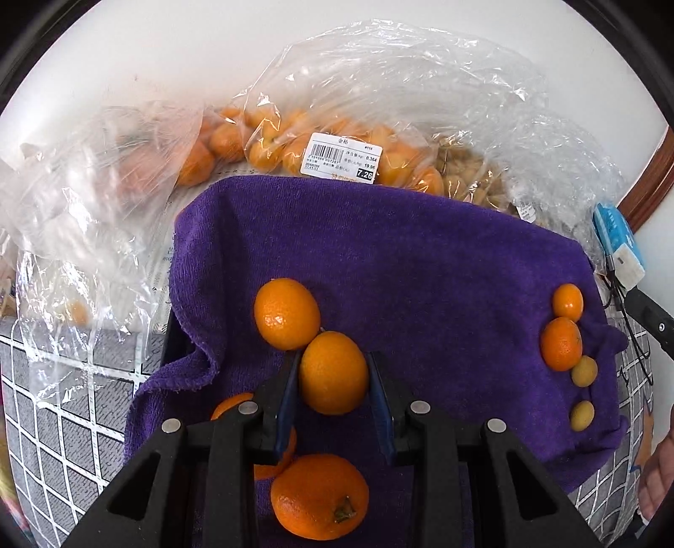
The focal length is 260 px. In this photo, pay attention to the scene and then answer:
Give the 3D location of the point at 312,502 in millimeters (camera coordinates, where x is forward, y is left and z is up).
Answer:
(70, 7, -75)

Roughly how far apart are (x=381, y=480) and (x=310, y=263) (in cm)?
12.8

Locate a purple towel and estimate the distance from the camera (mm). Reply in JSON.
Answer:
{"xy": [400, 261], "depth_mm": 161}

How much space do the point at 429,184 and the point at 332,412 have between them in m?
0.18

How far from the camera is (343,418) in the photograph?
0.385 ft

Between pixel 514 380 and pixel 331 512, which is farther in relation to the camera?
pixel 514 380

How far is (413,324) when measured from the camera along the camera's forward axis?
0.472ft

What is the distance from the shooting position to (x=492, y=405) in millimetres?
125

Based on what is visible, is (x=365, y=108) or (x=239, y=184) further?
(x=365, y=108)

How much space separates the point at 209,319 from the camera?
0.11 metres

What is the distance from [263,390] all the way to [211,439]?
27 millimetres

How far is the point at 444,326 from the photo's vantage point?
14.6cm

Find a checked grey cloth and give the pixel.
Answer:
(76, 442)

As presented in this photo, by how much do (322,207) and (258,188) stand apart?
0.04 meters

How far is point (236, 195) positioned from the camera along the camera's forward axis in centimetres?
13.9

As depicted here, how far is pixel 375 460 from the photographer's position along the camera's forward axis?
4.28 inches

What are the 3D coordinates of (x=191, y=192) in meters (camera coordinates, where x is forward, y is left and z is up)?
(0.182, 0.117, 0.083)

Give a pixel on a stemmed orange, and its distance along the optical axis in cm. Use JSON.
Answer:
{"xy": [319, 498], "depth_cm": 7.2}

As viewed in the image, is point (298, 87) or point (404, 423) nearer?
point (404, 423)

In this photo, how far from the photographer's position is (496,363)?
138 millimetres
